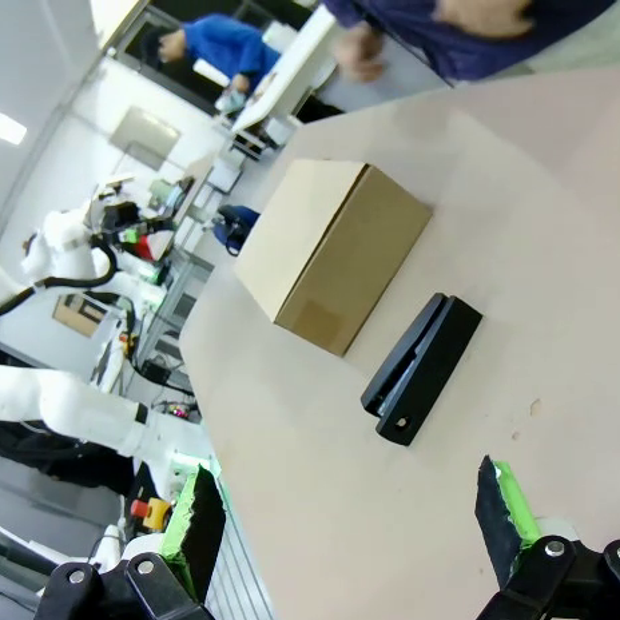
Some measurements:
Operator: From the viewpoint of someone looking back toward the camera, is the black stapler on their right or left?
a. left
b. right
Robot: a.
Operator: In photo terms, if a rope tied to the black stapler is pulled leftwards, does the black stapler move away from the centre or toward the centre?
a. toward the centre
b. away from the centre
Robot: a.
